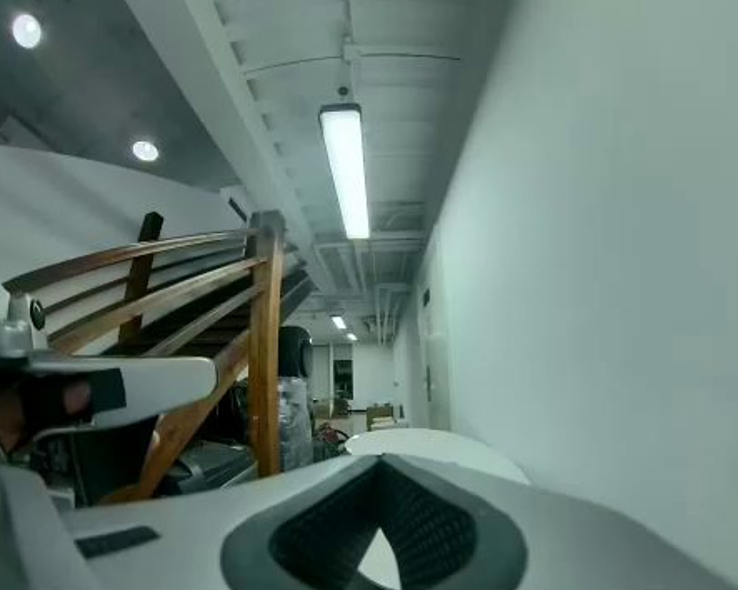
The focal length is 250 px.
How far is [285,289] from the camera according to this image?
8.009ft

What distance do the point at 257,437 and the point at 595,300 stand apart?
1.681 m

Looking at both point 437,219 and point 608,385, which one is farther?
point 437,219

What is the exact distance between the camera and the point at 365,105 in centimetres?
125.2

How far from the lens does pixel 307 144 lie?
4.869 ft

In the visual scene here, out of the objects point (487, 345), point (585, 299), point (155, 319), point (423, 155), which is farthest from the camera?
point (155, 319)

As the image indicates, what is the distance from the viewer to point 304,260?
8.367 feet

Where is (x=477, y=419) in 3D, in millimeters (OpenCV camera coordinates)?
(507, 571, 1019)

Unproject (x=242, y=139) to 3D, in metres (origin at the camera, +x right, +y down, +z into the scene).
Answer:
(-0.668, -0.840, 1.188)

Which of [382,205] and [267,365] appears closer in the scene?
[267,365]

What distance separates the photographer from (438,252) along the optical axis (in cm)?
169.1

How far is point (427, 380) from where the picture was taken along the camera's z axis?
84.59 inches

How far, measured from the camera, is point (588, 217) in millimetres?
427

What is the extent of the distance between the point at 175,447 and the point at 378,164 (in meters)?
1.952

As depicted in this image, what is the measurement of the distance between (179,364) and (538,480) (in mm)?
873

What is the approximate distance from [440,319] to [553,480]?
1299 millimetres

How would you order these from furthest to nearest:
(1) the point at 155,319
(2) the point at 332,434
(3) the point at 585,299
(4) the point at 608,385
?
(2) the point at 332,434 → (1) the point at 155,319 → (3) the point at 585,299 → (4) the point at 608,385

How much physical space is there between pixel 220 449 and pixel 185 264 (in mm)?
2135

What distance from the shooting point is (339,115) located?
1022 millimetres

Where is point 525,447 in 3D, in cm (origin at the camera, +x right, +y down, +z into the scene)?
(49.7, 47.0, 61.8)

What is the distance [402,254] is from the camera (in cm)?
259.2

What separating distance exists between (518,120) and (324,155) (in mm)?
1258

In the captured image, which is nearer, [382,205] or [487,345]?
[487,345]
